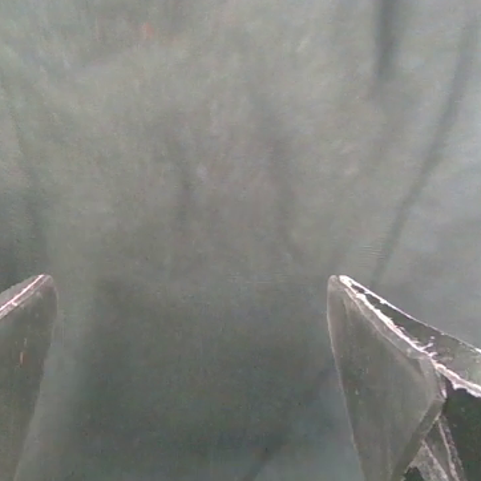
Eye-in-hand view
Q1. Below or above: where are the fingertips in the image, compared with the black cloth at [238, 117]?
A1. below

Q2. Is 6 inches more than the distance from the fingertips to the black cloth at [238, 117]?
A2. yes

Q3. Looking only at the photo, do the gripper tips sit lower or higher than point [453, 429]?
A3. higher

